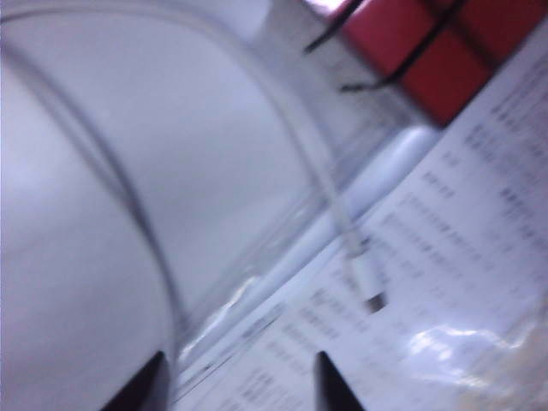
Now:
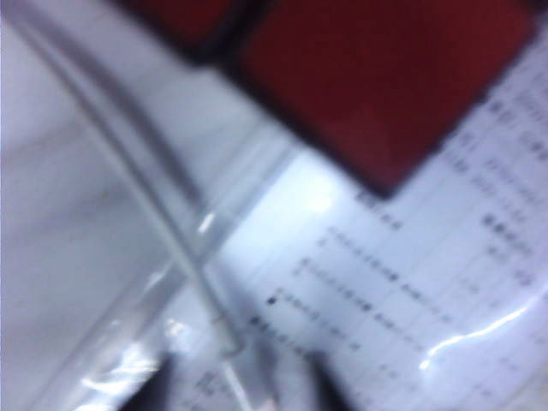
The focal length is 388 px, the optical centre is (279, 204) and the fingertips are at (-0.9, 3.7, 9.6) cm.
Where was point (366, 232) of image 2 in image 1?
[430, 198]
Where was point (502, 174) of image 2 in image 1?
[514, 163]
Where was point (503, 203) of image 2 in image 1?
[514, 182]
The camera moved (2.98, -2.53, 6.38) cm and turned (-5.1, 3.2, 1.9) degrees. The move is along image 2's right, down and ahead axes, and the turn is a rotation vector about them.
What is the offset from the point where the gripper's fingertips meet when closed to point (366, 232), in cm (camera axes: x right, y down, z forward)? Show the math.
In image 1: (430, 198)
Lens distortion: small
With the camera's turn undone = (430, 198) rotated by (5.1, -3.2, -1.9) degrees = (406, 159)
Shift in y = 159 - 232 = -73 px
Pixels from centre = 159 - 204 = -45 px
Depth = (focal length · move down - pixels from centre · move ahead) / shift = (388 · (-2.53) - (-45) · 6.38) / (-73) = (-981.64 - (-287.1)) / (-73) = -694.54 / (-73) = 9.5 cm
Right of the camera = (x - centre x) · depth / focal length = (366 - 279) · 9.5 / 388 = 2.1 cm
Down from the camera = (y - centre y) · depth / focal length = (232 - 204) · 9.5 / 388 = 0.7 cm
From the fingertips = (right, down, depth) - fingertips = (2.1, 0.7, 9.5) - (-0.9, 3.7, 9.6) = (3.0, -3.0, -0.1) cm
If I closed now, would that point be between the fingertips? no
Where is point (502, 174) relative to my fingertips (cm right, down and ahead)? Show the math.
In image 1: (514, 163)
Lens distortion: small
With the camera's turn undone = (514, 163) rotated by (5.1, -3.2, -1.9) degrees = (486, 122)
Shift in y = 122 - 174 = -52 px
Pixels from centre = 122 - 204 = -82 px
Depth = (focal length · move down - pixels from centre · move ahead) / shift = (388 · (-2.53) - (-82) · 6.38) / (-52) = (-981.64 - (-523.16)) / (-52) = -458.48 / (-52) = 8.8 cm
Right of the camera = (x - centre x) · depth / focal length = (502 - 279) · 8.8 / 388 = 5.1 cm
Down from the camera = (y - centre y) · depth / focal length = (174 - 204) · 8.8 / 388 = -0.7 cm
From the fingertips = (right, down, depth) - fingertips = (5.1, -0.7, 8.8) - (-0.9, 3.7, 9.6) = (6.0, -4.4, -0.8) cm
If I closed now, would that point be between the fingertips? no
